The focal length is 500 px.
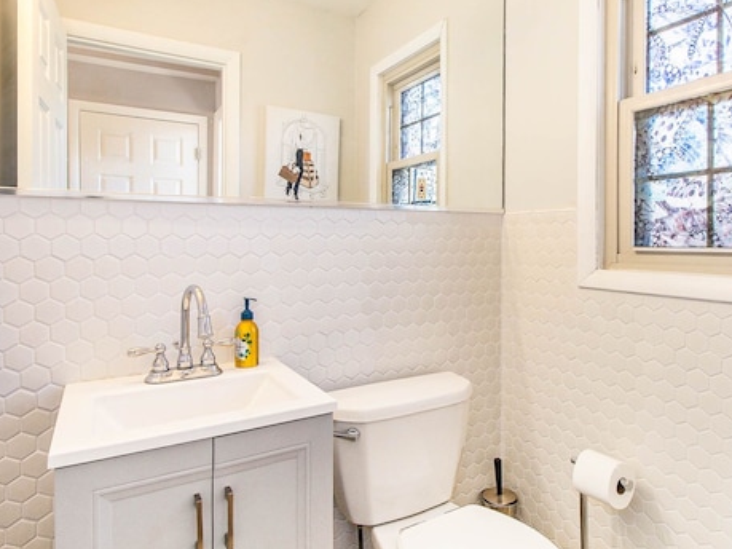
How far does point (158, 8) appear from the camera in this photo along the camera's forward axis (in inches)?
55.9

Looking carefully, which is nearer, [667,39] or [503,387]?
[667,39]

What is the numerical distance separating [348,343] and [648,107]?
1.13 m

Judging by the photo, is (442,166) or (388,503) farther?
(442,166)

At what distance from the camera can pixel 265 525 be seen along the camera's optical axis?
3.62 feet

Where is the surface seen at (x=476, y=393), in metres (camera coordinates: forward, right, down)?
(1.82, 0.40, 0.43)

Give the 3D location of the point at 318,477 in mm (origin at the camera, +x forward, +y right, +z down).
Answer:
(1146, -103, 450)

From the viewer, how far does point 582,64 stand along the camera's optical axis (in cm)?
147

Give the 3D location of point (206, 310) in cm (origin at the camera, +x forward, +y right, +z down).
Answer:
(131, -40, 9)

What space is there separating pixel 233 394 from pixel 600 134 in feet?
4.22

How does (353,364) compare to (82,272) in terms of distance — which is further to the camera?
(353,364)

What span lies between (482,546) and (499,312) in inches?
32.2

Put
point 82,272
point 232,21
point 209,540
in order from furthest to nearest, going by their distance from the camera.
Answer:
1. point 232,21
2. point 82,272
3. point 209,540

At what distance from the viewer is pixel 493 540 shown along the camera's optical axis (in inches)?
52.2

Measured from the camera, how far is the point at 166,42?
1.43 metres

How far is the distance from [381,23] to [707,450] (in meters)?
1.65

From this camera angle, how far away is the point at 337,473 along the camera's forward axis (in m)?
1.43

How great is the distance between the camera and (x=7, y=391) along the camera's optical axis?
3.98 feet

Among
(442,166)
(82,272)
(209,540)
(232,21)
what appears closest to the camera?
(209,540)

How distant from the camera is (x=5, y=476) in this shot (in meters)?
1.23

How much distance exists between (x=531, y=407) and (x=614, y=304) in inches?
19.9

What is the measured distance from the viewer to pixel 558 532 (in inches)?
64.1

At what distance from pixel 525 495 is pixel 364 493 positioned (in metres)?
0.69
